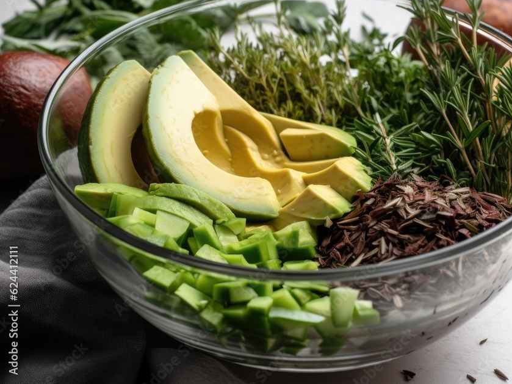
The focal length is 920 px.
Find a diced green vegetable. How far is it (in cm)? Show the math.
Position in the image: (293, 318)
Opposite edges: (269, 316), (323, 320)
Size in pixels = √((323 - 269)² + (320 - 316)²) = 54 px
Actual size ≈ 2.2 cm
Distance = focal length × actual size / size in pixels = 920 × 2.2 / 54 = 37.5 cm
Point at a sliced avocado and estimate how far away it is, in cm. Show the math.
Position in the image: (183, 148)
Opposite edges: (151, 77), (251, 218)
Size in pixels = √((251 - 151)² + (218 - 77)²) = 173 px
Actual size ≈ 8.7 cm
Distance = focal length × actual size / size in pixels = 920 × 8.7 / 173 = 46.3 cm
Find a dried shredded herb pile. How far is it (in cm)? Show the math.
Position in the image: (409, 221)
Opposite edges: (321, 243), (506, 199)
Size in pixels = √((506 - 321)² + (243 - 199)²) = 190 px
Actual size ≈ 8.9 cm
Distance = focal length × actual size / size in pixels = 920 × 8.9 / 190 = 43.1 cm
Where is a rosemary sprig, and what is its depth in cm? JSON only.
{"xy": [473, 102], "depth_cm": 47.8}
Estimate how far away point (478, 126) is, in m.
0.463
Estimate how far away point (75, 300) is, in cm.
46.1
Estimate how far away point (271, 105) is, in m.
0.537
